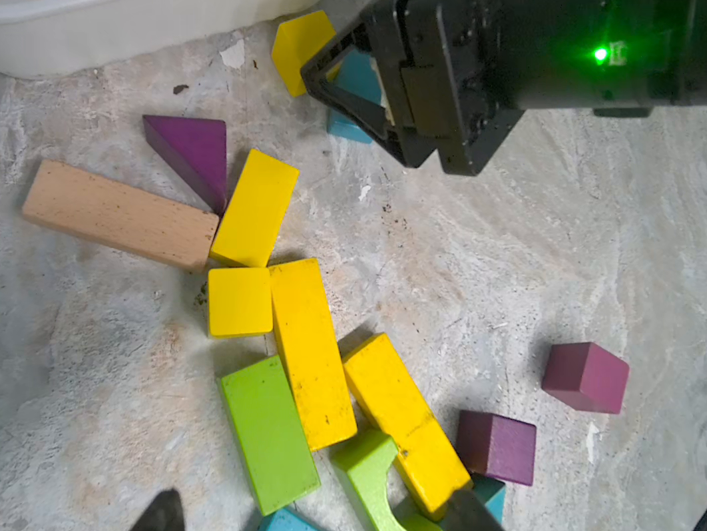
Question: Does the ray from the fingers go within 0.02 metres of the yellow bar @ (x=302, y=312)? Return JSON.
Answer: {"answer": false}

